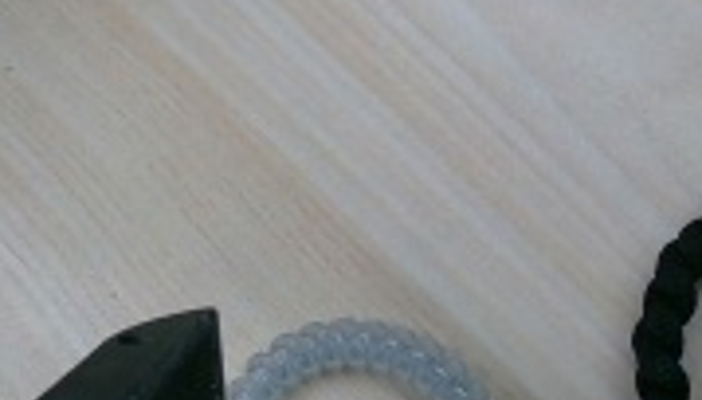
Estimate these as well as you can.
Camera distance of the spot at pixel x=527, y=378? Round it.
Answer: 14 cm
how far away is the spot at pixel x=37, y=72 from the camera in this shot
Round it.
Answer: 18 cm
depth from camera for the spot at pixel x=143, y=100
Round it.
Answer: 18 cm
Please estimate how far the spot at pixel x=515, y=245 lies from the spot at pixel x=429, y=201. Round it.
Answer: 2 cm
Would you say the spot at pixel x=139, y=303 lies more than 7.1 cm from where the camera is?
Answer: Yes
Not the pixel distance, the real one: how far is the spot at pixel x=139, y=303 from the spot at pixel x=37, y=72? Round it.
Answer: 5 cm
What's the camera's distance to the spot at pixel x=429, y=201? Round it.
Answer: 16 cm
